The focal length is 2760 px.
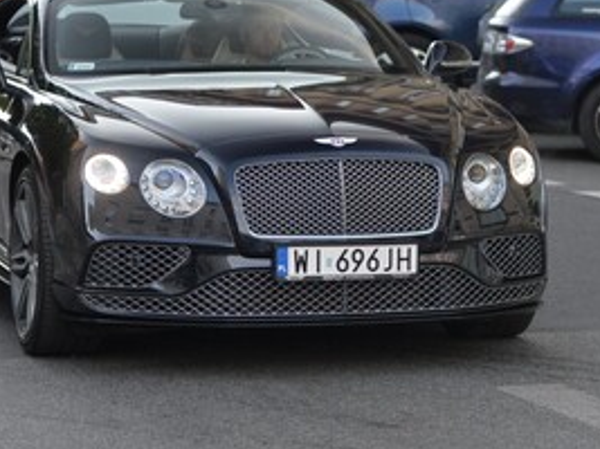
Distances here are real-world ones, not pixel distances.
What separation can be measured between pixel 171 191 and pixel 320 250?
0.55m

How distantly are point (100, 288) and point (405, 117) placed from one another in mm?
1267

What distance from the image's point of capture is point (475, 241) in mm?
9570

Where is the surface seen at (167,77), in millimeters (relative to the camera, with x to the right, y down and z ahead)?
(-507, -563, 10534)

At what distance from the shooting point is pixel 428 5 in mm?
22358

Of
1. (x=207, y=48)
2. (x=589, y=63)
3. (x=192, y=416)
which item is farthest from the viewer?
(x=589, y=63)

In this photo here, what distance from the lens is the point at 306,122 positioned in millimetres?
9650

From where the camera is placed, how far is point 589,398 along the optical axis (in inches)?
355

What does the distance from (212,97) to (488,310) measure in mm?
1306

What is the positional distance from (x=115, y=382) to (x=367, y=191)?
1.08m

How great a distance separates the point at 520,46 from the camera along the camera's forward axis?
19499 millimetres

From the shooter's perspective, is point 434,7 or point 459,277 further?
point 434,7

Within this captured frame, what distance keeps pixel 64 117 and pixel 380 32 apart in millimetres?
1775

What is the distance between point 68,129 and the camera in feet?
32.3

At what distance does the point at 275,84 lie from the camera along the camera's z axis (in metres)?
10.3

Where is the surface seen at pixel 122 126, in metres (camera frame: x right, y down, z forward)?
(-0.62, -0.34, 9.70)

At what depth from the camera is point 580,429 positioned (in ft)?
27.6

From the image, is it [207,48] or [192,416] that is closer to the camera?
[192,416]

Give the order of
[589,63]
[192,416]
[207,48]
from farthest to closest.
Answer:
[589,63]
[207,48]
[192,416]

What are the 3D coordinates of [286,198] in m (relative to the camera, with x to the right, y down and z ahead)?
(-0.05, -0.09, 9.39)

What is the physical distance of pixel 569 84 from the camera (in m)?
19.4

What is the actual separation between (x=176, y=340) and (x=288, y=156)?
1.29 metres
